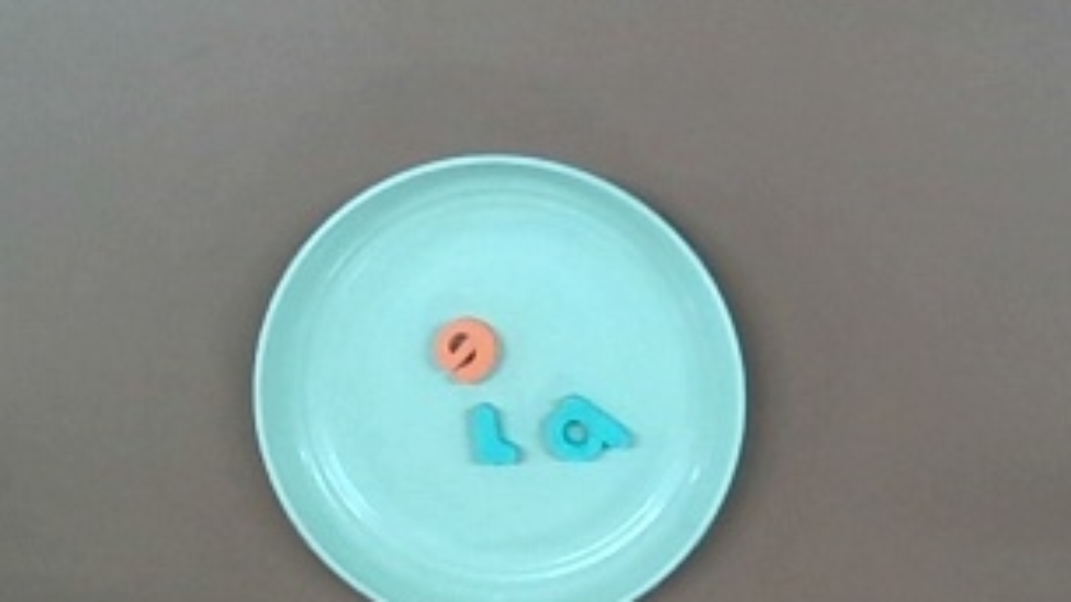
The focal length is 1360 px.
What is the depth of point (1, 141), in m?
0.56
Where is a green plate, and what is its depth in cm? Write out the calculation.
Pixel: (358, 491)
Edges: (253, 395), (747, 395)
Size in the image = 747 - 253 = 494 px
Real size ≈ 19.9 cm
Distance = focal length × real size / size in the image = 1360 × 19.9 / 494 = 54.8 cm
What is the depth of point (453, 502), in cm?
57.2
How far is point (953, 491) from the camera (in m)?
0.57
